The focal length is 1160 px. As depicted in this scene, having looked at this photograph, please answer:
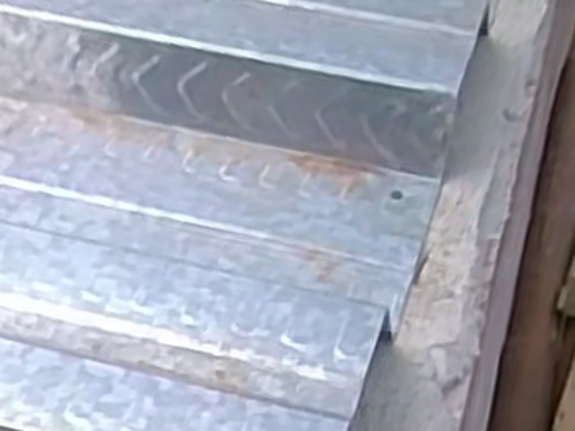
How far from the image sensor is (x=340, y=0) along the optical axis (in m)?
0.794

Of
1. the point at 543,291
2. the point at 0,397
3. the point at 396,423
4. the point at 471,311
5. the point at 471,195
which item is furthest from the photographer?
the point at 543,291

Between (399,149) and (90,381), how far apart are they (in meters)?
0.277

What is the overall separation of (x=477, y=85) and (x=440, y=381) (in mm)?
272

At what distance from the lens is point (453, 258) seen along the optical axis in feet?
2.216

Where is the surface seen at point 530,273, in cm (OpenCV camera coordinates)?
(28.8, 6.9, 136.3)

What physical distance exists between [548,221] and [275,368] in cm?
93.8

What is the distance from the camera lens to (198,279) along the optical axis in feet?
1.914

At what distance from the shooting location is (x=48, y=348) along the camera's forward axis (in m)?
0.553

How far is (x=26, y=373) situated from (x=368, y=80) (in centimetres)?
29.9

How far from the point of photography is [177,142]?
752mm

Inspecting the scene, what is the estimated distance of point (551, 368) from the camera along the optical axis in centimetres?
124.8

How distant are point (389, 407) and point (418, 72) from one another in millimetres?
231

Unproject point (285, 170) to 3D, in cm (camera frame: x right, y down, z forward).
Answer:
(-0.2, -2.8, 73.1)

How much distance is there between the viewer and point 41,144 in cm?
74.4

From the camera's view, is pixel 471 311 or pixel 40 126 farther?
pixel 40 126

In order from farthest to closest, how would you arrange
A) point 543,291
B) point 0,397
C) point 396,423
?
point 543,291 → point 396,423 → point 0,397

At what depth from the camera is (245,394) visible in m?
0.536

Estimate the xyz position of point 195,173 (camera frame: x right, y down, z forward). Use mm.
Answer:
(-58, -26, 728)

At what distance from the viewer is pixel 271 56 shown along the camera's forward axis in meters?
0.748

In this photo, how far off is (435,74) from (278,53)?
0.103 meters

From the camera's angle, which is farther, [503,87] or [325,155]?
[503,87]

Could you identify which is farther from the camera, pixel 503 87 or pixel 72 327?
pixel 503 87
